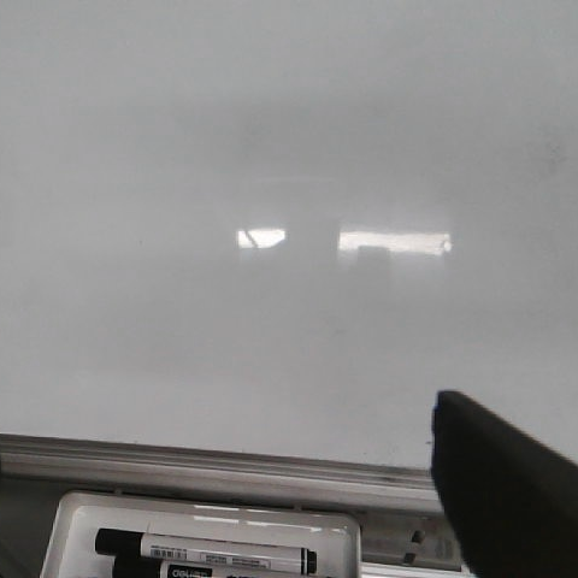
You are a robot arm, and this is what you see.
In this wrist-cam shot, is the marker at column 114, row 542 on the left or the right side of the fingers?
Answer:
left
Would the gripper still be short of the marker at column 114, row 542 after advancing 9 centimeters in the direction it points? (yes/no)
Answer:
yes
